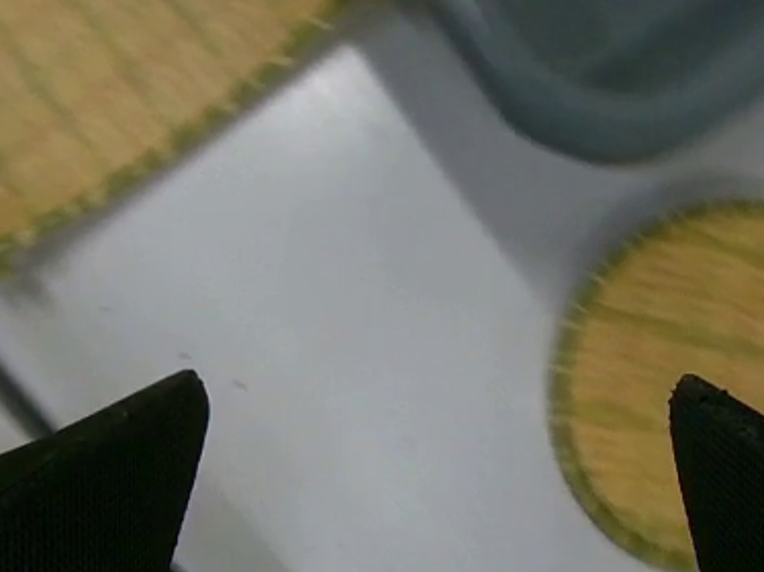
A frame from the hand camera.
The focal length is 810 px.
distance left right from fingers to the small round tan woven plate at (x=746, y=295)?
right: 13.5 cm
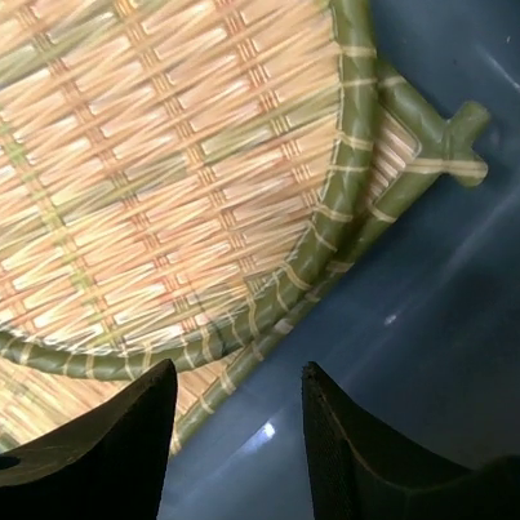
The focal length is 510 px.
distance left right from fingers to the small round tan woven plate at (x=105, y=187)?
left: 4.3 cm
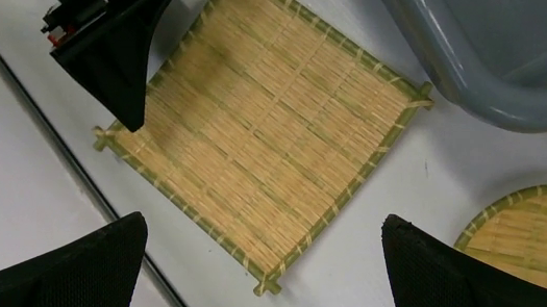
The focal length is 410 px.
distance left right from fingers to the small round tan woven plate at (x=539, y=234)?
right: 20.7 cm
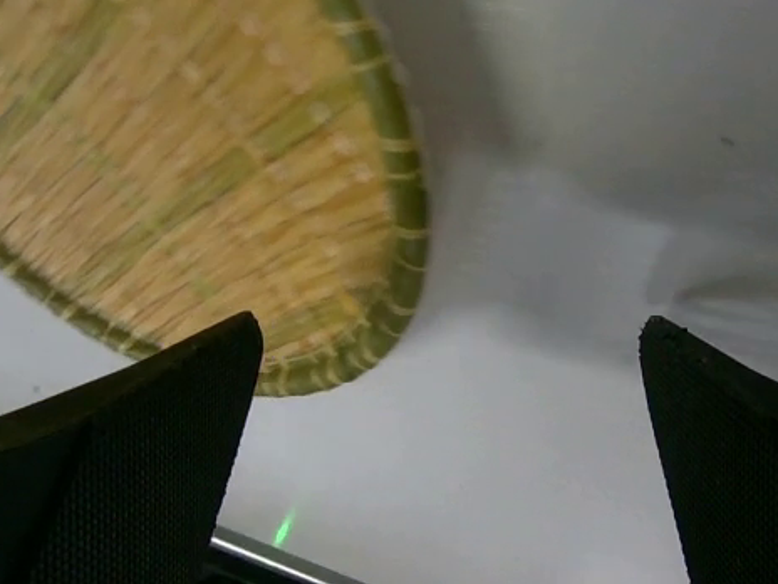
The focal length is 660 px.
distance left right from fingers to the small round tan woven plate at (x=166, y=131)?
left: 7.0 cm
